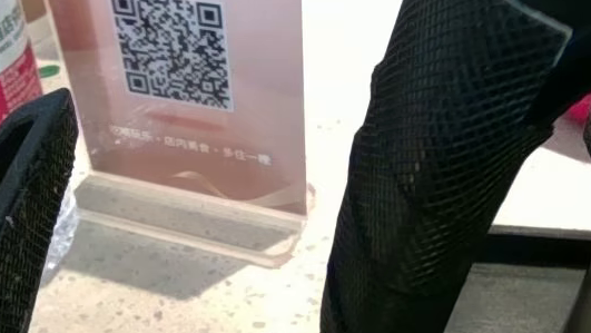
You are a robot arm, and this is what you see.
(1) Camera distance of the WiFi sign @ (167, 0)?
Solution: Approximately 0.253 meters
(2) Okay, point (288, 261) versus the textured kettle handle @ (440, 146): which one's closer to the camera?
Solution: The textured kettle handle @ (440, 146)
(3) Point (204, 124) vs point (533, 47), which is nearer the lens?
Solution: Point (533, 47)
